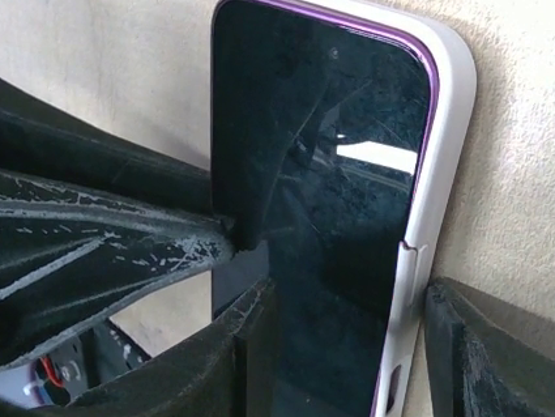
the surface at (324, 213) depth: 149mm
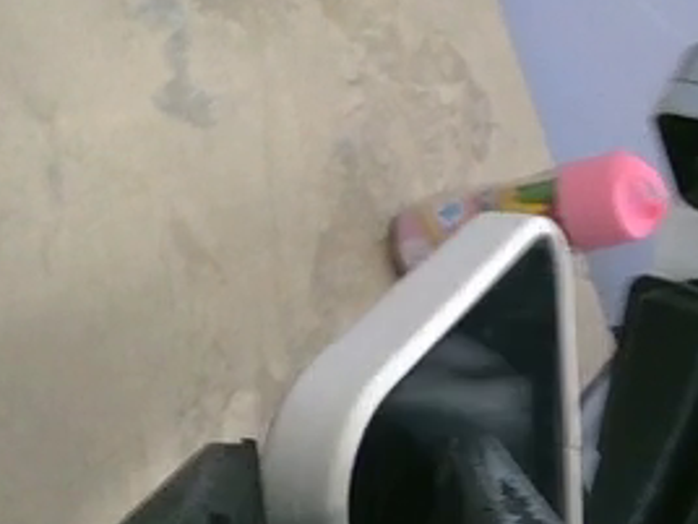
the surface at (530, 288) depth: 165mm
